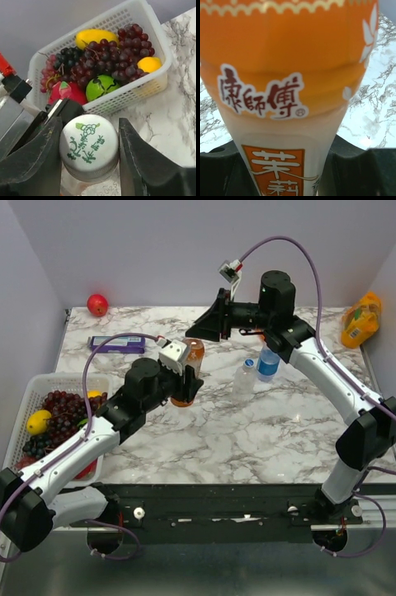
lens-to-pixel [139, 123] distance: 0.572 m
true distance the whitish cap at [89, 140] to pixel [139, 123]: 0.458 m
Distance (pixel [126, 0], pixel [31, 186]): 0.630 m
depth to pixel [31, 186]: 0.081 m
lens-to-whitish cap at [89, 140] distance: 0.125 m
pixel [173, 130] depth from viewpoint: 0.522 m
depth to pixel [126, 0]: 0.644 m
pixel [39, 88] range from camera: 0.684 m
